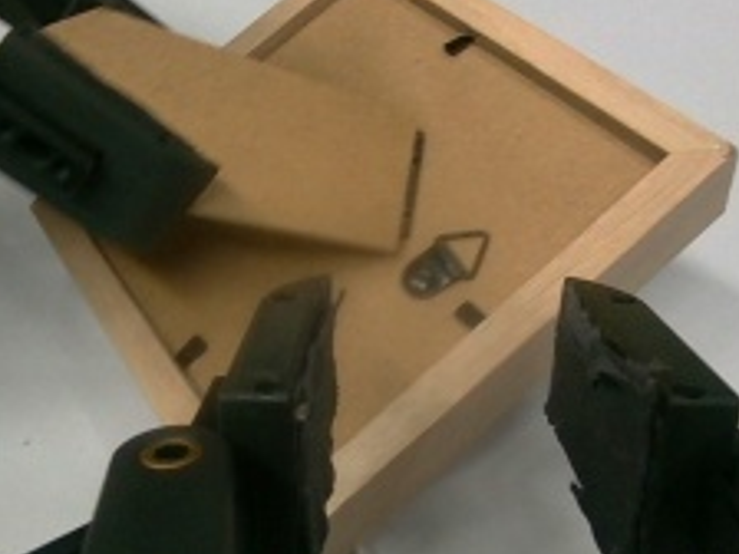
camera to point [24, 103] distance pls
A. 71 mm
B. 117 mm
C. 193 mm
B. 117 mm
Is point [697, 413] further back in the scene than point [242, 328]?
A. No
B. Yes
A. No
Tell me the distance from the viewpoint to point [681, 176].
A. 76 mm
B. 131 mm
B. 131 mm
How long would a straight line from point [24, 103] to point [522, 321] be?
A. 92 mm
B. 136 mm
C. 62 mm
A. 92 mm
